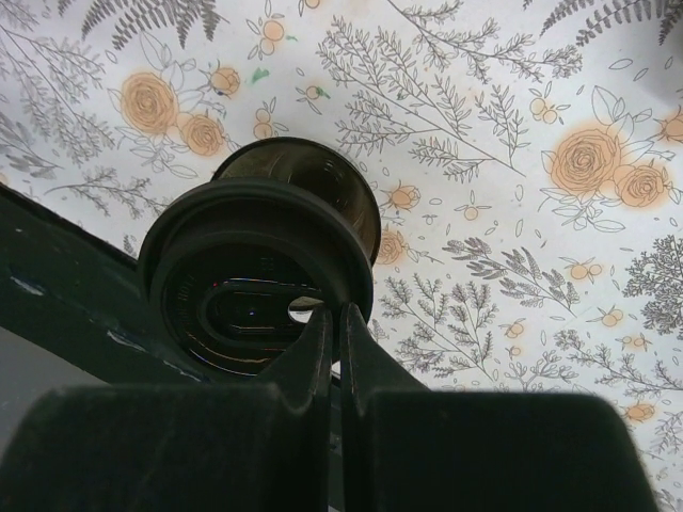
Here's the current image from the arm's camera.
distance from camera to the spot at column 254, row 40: 10.2 inches
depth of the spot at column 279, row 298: 5.8 inches
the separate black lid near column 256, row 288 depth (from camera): 5.6 inches
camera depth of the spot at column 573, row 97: 10.0 inches
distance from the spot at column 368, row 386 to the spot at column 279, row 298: 3.0 inches
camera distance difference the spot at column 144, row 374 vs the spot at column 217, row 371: 8.2 inches
